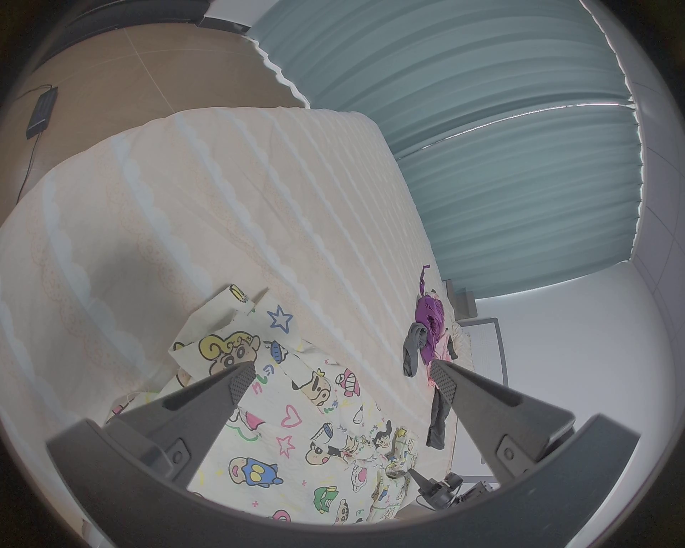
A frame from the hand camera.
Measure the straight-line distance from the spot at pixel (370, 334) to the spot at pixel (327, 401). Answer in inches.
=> Around 6.6 in
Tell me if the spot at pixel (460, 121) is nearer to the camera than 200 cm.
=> Yes
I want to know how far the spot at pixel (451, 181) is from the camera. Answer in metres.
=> Around 1.174 m
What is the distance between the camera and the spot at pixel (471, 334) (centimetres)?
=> Around 159.9 cm
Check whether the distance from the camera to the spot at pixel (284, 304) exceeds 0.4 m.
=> No
